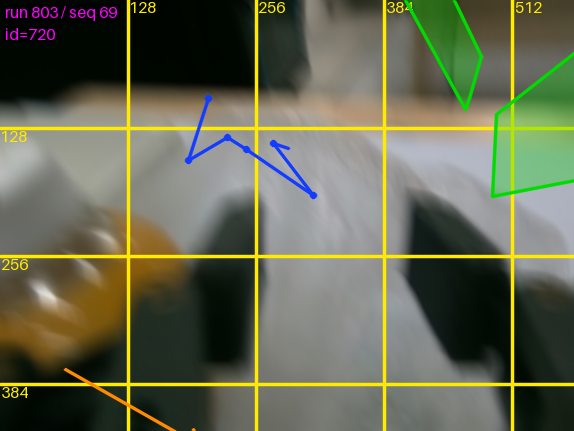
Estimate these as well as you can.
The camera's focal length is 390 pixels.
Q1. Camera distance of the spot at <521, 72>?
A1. The camera is separated from the spot at <521, 72> by 1803 millimeters.

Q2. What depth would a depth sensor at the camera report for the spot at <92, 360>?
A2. In camera coordinates, the spot at <92, 360> has a depth of 66 millimeters.

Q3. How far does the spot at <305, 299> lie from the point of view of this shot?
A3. The distance from the camera to the spot at <305, 299> is 235 millimeters.

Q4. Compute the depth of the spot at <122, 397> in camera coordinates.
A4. From the lens, the spot at <122, 397> is about 50 millimeters away.

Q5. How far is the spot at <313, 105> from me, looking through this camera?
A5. The spot at <313, 105> sits 488 millimeters from the camera.

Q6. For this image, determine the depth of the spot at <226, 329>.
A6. The spot at <226, 329> lies at roughly 78 millimeters from the camera.

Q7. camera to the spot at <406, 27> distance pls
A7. From the look of it, the spot at <406, 27> is 2522 millimeters from the camera.

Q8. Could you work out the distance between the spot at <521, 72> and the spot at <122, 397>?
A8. The direct distance between the spot at <521, 72> and the spot at <122, 397> works out to 2217 millimeters.

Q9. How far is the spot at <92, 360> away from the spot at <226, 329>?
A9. A string stretched from the spot at <92, 360> to the spot at <226, 329> would measure 24 millimeters.

